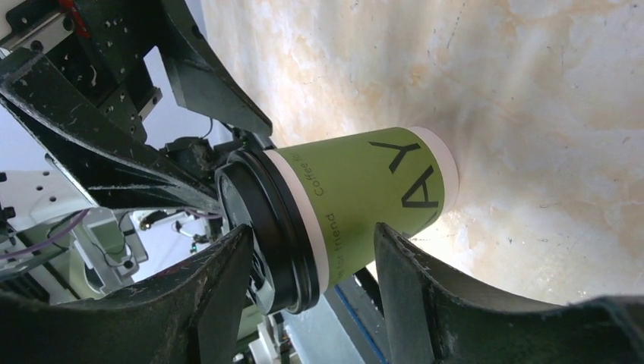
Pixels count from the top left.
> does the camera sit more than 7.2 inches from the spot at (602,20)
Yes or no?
no
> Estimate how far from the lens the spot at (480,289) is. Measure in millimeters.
around 78 millimeters
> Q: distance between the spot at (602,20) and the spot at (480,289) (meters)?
around 0.104 meters
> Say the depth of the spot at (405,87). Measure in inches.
around 8.1 inches
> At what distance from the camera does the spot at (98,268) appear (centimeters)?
around 77.5 centimeters
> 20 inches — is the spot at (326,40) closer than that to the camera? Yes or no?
yes
